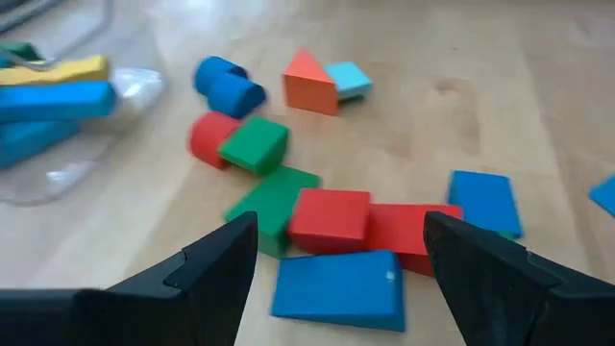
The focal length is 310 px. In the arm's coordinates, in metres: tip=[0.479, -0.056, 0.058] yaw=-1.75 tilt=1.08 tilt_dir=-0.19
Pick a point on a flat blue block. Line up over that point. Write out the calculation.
Flat blue block: pixel (341, 289)
Going straight down, the gripper lands at: (331, 281)
Offset right in the image: about 0.005 m
Offset up in the image: about -0.003 m
Image right, in the arm's axes = (cos(yaw), sin(yaw)) = (cos(-1.75), sin(-1.75)) = (-0.178, -0.984)
Image up, in the arm's axes = (-sin(yaw), cos(yaw)) = (0.984, -0.178)
Move = offset right * image right + offset up * image up = 0.005 * (-0.178, -0.984) + (-0.003) * (0.984, -0.178) = (-0.004, -0.004) m
Goal = tip + move = (0.479, -0.056) + (-0.004, -0.004) = (0.475, -0.060) m
Length of the move = sqrt((-0.004)^2 + (-0.004)^2) = 0.006 m
Lined up before moving (within 0.02 m)? 0.006 < 0.02, so yes
